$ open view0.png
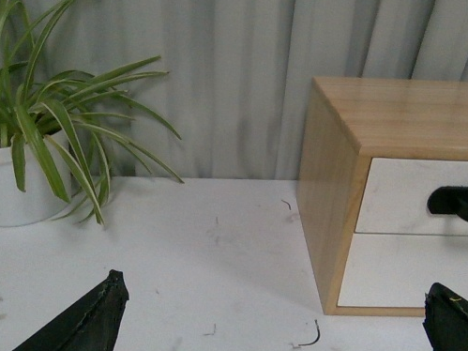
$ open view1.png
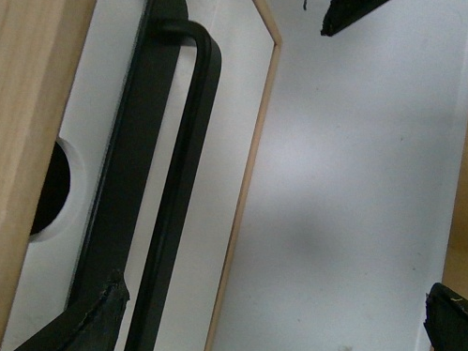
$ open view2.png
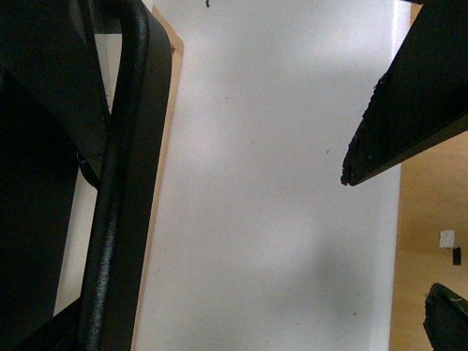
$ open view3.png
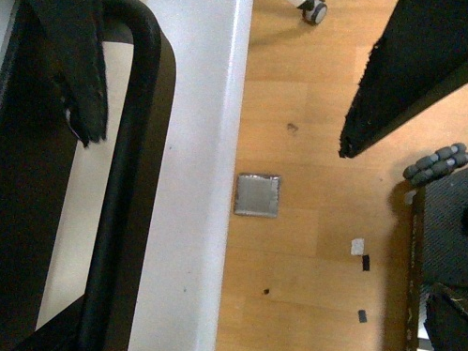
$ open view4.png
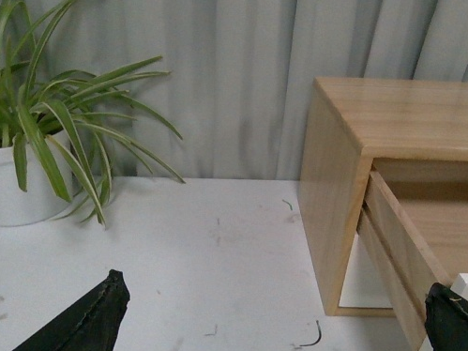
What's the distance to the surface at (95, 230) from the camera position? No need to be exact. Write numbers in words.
Fifty-five centimetres.
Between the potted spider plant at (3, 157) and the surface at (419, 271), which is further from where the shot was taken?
The potted spider plant at (3, 157).
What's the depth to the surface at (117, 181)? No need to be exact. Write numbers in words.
Sixty-nine centimetres.
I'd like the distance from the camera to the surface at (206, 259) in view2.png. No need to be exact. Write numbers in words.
Twenty-five centimetres.
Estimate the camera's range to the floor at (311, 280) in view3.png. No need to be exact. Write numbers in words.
Ninety-four centimetres.
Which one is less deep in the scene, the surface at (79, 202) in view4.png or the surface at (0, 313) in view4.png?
The surface at (0, 313) in view4.png.
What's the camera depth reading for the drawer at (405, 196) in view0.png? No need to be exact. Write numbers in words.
Thirty-four centimetres.
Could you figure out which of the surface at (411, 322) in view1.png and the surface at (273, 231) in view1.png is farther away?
The surface at (273, 231) in view1.png.
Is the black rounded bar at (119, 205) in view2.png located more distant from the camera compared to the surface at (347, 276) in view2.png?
No.
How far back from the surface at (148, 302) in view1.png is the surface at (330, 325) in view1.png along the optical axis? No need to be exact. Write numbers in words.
Twelve centimetres.
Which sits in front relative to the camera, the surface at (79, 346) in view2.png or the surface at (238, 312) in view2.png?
The surface at (79, 346) in view2.png.
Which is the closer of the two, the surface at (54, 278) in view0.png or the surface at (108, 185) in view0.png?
The surface at (54, 278) in view0.png.
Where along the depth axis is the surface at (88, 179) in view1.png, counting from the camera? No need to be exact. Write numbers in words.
Sixteen centimetres.
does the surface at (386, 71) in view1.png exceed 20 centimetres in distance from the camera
Yes.
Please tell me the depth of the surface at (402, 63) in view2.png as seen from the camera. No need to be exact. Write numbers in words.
Ten centimetres.
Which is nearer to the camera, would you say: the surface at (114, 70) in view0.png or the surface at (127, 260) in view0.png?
The surface at (127, 260) in view0.png.
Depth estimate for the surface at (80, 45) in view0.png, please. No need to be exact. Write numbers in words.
Fifty-eight centimetres.
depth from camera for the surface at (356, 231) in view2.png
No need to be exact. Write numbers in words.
Twenty-two centimetres.
